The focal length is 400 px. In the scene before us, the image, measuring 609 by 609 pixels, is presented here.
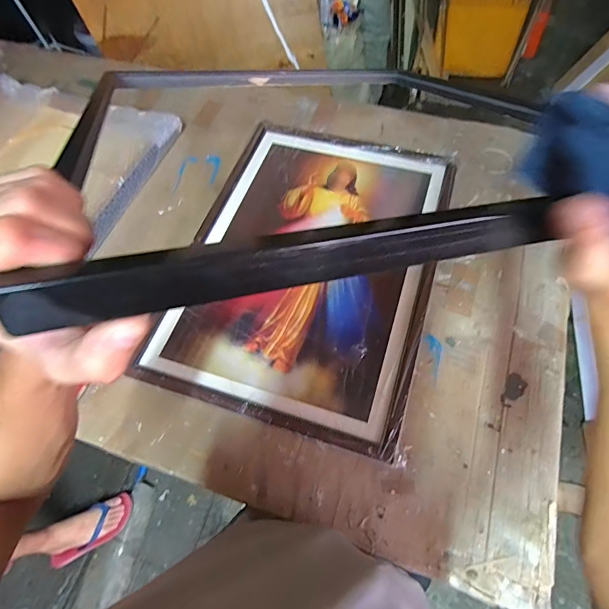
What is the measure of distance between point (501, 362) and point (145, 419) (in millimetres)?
601

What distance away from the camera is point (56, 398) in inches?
10.85

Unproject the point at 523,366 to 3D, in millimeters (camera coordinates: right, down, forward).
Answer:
(366, 104, 664)

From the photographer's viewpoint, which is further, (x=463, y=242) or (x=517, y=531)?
(x=517, y=531)

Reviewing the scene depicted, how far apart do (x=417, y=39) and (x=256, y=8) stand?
41.28 inches

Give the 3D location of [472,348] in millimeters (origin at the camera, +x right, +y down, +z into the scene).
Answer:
(292, 76, 691)

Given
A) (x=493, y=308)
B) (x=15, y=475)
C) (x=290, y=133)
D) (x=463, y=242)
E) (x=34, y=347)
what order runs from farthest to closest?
(x=290, y=133), (x=493, y=308), (x=15, y=475), (x=463, y=242), (x=34, y=347)

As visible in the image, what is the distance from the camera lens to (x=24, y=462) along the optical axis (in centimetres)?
30.1

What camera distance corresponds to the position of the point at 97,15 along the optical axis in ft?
4.531

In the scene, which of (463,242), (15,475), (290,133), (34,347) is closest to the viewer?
(34,347)

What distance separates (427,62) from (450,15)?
22.6cm

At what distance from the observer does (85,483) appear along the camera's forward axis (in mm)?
1414

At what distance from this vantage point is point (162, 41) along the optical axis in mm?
1463

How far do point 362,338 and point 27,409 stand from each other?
51.4cm

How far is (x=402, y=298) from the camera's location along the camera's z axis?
73.5 cm

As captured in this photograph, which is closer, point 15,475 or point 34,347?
point 34,347

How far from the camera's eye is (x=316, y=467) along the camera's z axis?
621 millimetres

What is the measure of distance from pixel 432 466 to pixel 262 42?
150.5cm

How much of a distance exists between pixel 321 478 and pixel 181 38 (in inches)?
61.15

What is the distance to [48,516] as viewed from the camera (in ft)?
4.506

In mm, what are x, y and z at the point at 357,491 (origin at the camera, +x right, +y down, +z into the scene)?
(79, 276, 601)

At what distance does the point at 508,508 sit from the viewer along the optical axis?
0.569 metres

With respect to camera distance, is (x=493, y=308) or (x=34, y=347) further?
(x=493, y=308)
